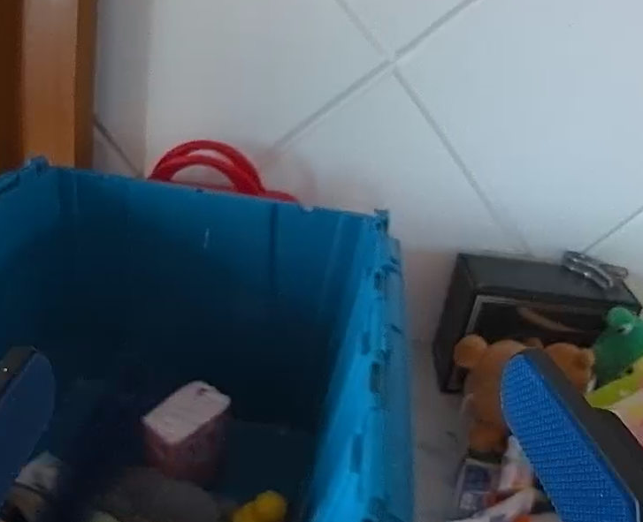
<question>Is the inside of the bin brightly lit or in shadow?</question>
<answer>Mostly in shadow</answer>
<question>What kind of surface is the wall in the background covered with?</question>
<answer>White tiles laid diagonally</answer>
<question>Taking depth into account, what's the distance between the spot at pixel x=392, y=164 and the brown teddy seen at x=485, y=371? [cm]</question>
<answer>approx. 31.5 cm</answer>
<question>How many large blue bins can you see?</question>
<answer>One</answer>
